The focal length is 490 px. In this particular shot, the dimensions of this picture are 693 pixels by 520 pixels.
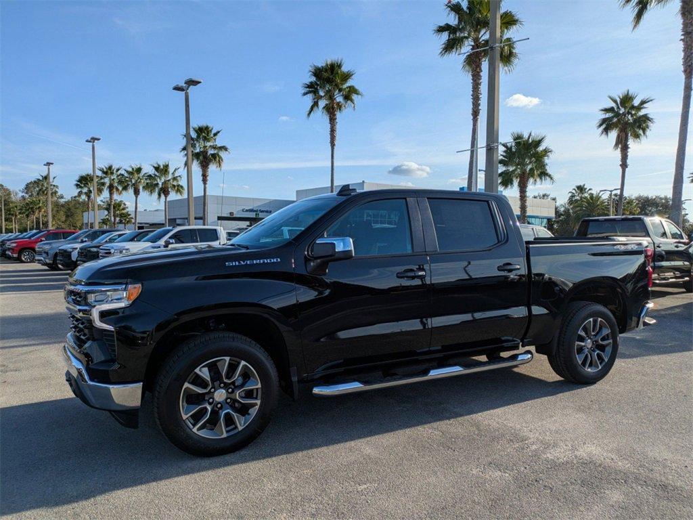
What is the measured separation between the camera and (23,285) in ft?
50.9

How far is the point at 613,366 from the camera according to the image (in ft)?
19.3

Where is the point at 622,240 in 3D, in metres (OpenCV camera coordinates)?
(3.09, -0.22, 5.53)

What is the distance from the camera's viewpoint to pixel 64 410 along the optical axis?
453 centimetres

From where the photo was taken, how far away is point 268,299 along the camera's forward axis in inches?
146

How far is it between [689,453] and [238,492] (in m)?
3.22

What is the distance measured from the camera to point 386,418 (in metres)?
4.30

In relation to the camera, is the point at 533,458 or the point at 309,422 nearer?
the point at 533,458

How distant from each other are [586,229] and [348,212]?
10465mm

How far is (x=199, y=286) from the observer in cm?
353

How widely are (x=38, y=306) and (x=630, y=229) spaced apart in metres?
14.0

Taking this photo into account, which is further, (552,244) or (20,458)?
(552,244)

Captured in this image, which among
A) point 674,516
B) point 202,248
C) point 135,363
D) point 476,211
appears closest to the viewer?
point 674,516

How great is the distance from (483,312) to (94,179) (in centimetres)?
3413

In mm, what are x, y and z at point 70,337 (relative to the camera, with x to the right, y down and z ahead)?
(-2155, 606, 3855)

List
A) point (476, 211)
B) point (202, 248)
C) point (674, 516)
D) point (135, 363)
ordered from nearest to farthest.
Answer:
point (674, 516), point (135, 363), point (202, 248), point (476, 211)

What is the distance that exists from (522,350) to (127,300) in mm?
4880

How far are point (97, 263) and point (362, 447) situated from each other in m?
2.48

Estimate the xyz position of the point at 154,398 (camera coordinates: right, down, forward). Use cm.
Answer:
(-132, 96, 341)

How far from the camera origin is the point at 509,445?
12.3ft

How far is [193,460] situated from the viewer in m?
3.56

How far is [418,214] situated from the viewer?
176 inches

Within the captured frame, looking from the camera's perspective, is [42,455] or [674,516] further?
[42,455]
